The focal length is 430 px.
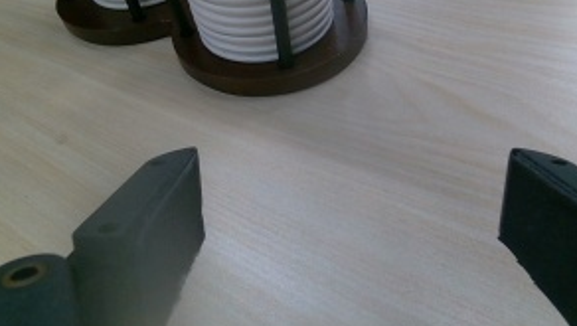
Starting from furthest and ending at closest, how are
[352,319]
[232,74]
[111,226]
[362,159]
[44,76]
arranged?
[44,76] → [232,74] → [362,159] → [352,319] → [111,226]

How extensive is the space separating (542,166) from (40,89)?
0.243 metres

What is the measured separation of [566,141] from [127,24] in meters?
0.230

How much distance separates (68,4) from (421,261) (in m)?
0.258

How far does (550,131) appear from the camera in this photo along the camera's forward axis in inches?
6.86

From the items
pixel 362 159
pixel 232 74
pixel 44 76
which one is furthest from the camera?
pixel 44 76

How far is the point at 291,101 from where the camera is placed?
8.11 inches

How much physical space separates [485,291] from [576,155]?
0.073 metres

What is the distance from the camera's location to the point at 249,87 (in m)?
0.206

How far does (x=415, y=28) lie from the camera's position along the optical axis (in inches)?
8.99

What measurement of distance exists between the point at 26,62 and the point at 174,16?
0.328 feet

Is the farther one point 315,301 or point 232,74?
point 232,74

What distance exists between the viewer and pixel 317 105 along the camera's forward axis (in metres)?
0.202

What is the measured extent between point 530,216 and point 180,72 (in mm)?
189

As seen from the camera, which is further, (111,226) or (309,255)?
(309,255)

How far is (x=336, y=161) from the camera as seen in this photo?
7.09 inches

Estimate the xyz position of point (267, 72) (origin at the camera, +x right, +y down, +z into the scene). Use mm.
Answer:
(-10, -43, 202)

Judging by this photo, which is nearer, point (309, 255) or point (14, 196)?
point (309, 255)

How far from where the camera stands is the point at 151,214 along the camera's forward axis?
0.072 metres

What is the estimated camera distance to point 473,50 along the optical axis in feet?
0.695

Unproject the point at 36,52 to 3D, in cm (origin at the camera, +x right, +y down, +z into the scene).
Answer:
(-14.9, -6.6, 26.0)

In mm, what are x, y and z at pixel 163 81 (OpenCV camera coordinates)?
(-65, -43, 227)

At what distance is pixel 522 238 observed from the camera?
89 mm
